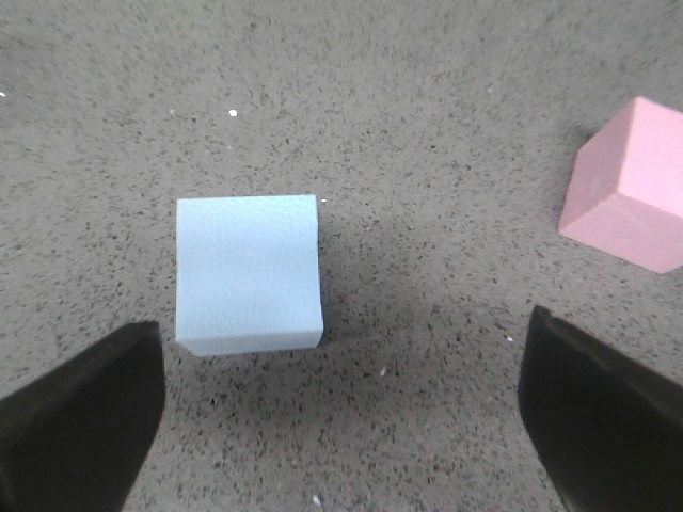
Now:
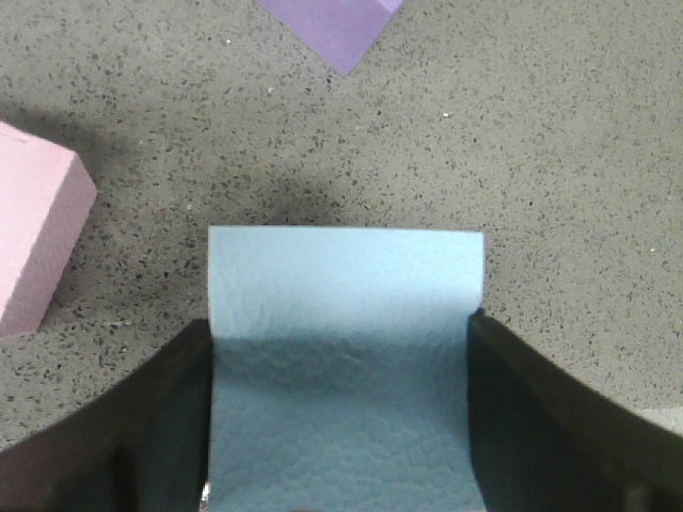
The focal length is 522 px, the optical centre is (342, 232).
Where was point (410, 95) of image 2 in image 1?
out of view
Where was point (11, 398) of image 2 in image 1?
[654, 317]
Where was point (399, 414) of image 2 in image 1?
out of view
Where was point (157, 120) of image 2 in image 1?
out of view
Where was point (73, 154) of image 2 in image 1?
out of view
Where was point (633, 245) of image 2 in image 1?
out of view
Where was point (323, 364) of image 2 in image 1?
out of view
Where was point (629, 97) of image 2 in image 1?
out of view
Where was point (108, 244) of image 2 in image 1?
out of view
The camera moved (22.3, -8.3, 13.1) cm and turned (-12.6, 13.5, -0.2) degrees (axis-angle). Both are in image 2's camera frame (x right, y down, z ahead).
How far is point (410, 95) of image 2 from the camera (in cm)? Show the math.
Same point in image 1: out of view, so can't triangulate
Depth by eye ≈ 27.0 cm
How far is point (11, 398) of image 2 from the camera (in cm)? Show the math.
Same point in image 1: (654, 317)
Lens distortion: small
With the camera's turn undone = (654, 317) rotated by (12.6, -13.5, 0.2) degrees = (503, 199)
Parallax in x = 503 - 11 = 492 px
Pixels from centre = 503 - 342 = 161 px
Depth = (focal length × move right - pixels from centre × move ahead) / parallax = (522 × 22.3 - 161 × 13.1) / 492 = (11640.6 - 2109.1) / 492 = 9531.5 / 492 = 19.4 cm
